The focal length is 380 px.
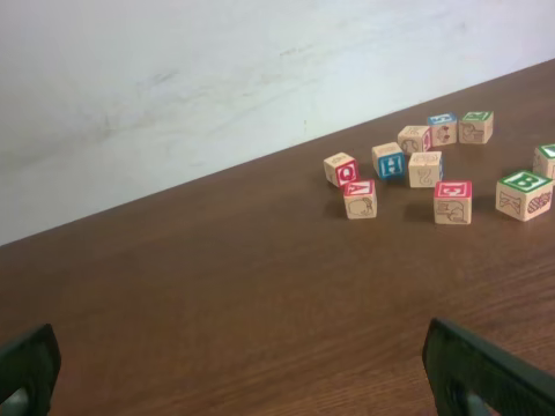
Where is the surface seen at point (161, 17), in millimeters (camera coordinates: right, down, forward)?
(-159, -260, 498)

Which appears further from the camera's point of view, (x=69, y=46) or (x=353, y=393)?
(x=69, y=46)

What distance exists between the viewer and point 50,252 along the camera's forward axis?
21.22 inches

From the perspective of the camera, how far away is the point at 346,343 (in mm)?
290

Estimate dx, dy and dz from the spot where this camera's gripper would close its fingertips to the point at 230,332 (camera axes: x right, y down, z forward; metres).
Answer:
(-0.032, 0.075, 0.231)

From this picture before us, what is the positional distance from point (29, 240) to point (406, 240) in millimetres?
580

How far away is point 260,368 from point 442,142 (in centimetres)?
37.3

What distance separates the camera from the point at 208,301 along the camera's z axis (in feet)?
1.20

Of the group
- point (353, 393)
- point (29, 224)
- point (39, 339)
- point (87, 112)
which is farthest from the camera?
point (29, 224)

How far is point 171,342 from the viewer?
331 millimetres

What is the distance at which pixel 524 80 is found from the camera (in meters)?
0.61

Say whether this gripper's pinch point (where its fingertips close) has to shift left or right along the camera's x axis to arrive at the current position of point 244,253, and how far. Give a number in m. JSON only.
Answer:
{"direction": "left", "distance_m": 0.028}

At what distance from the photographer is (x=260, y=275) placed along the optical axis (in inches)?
14.96

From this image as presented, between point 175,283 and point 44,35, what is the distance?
38.3cm

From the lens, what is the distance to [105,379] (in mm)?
313

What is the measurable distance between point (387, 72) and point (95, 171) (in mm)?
490

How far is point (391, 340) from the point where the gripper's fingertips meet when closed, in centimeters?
22.0

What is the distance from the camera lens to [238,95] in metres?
0.57

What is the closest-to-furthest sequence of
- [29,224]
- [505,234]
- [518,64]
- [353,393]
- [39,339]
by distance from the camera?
[39,339]
[353,393]
[505,234]
[29,224]
[518,64]

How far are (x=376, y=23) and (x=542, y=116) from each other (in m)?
0.25

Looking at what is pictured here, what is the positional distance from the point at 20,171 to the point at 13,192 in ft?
0.13

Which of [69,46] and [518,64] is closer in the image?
[69,46]

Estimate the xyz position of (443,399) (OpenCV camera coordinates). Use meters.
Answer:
(0.038, 0.045, 0.090)

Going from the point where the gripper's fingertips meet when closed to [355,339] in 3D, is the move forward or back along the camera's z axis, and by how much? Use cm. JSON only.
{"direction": "forward", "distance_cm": 19.7}

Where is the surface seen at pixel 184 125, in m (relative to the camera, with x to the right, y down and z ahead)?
(-0.145, -0.129, 0.574)

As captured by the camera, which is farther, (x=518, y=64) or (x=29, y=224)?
(x=518, y=64)

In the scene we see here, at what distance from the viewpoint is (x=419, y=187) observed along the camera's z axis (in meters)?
0.44
